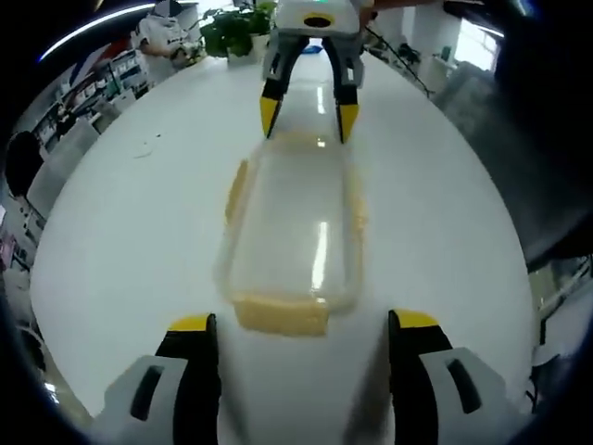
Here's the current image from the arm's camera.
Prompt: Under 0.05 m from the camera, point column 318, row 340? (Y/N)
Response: N

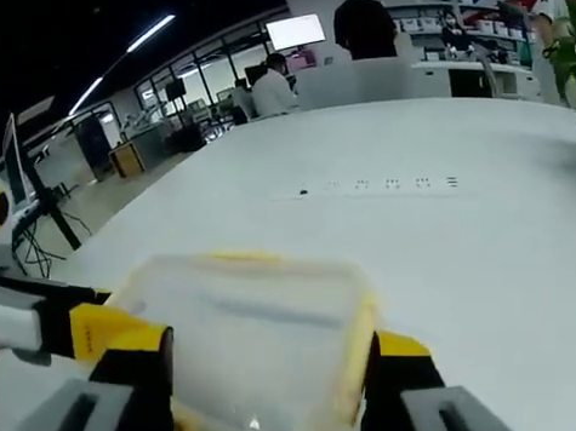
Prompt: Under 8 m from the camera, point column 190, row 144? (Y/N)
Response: Y

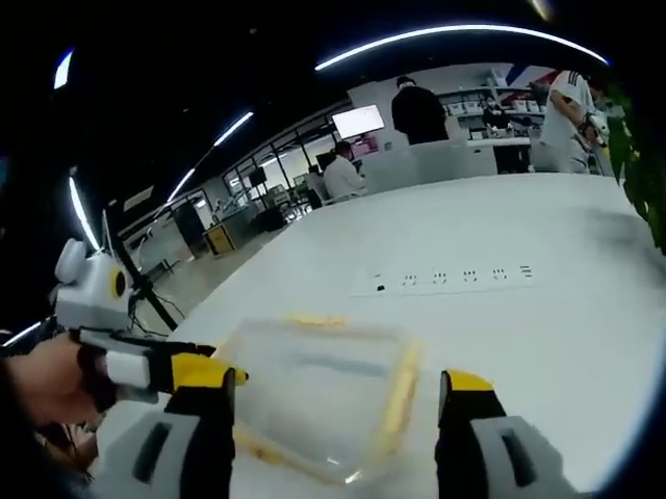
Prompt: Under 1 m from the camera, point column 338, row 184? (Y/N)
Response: N

